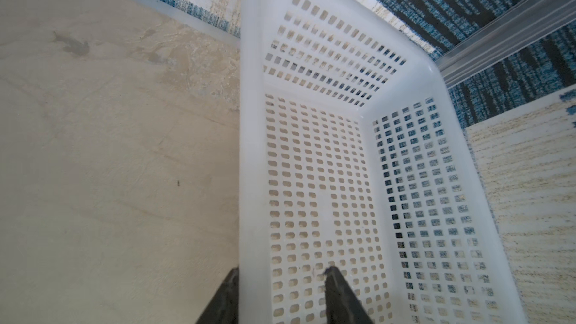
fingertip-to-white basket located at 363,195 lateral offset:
right: 3.5 in
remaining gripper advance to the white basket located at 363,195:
5.8 in
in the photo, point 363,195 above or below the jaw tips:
above
